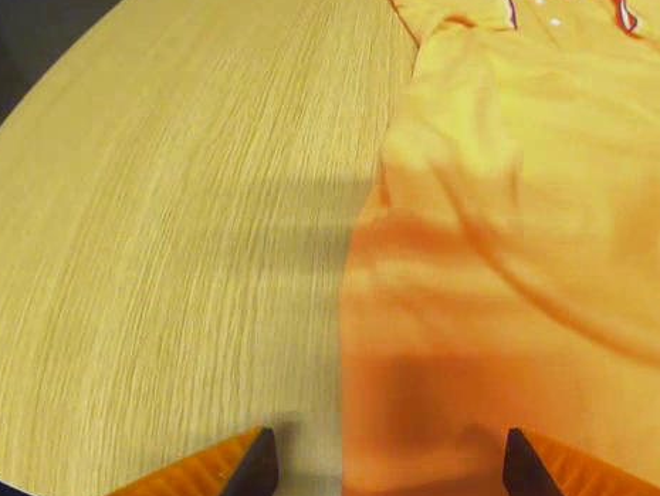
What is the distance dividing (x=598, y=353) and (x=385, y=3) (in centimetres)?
37.0

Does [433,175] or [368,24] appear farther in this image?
[368,24]

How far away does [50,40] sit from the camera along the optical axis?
623 millimetres

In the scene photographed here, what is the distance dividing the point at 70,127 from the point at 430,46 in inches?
11.63

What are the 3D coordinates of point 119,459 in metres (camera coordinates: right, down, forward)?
(-0.101, 0.109, 0.173)

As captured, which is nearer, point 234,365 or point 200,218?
point 234,365

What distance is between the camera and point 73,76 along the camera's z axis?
382mm

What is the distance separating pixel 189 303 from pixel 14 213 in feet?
0.618

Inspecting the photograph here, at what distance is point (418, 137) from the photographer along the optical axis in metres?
0.241

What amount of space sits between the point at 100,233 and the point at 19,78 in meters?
0.684

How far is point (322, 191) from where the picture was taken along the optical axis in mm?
241

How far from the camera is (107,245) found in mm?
244

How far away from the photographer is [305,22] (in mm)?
355

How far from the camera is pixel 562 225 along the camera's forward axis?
0.201 meters

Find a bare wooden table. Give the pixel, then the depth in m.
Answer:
[146, 199], 0.259 m

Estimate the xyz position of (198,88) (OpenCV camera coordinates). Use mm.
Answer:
(-103, -136, 317)

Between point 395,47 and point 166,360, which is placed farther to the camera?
point 395,47

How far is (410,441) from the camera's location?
0.530 ft
